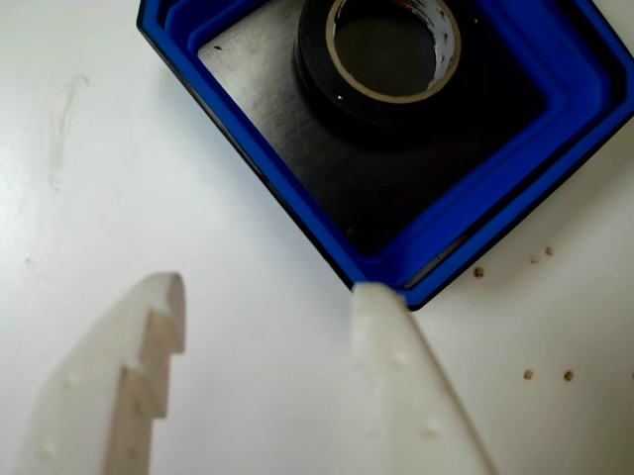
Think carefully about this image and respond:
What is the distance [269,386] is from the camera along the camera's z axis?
13.6 cm

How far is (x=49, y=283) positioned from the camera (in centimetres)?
13.6

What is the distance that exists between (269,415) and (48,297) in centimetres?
14.2

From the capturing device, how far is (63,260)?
13.6 cm

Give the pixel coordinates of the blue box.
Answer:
[298,189]

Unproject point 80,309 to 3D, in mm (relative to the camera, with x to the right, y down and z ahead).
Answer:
(-129, 40, 136)

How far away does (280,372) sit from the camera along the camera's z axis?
5.33 inches

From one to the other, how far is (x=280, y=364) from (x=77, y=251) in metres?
0.13

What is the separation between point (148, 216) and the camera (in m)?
0.14

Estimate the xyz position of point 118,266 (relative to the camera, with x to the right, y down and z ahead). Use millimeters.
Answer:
(-107, 16, 135)

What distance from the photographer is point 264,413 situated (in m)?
0.14

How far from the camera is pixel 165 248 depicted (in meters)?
0.14

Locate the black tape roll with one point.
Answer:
(381, 61)

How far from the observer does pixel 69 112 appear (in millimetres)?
138

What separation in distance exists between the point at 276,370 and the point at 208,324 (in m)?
0.05

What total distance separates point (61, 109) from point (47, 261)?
8.8 centimetres
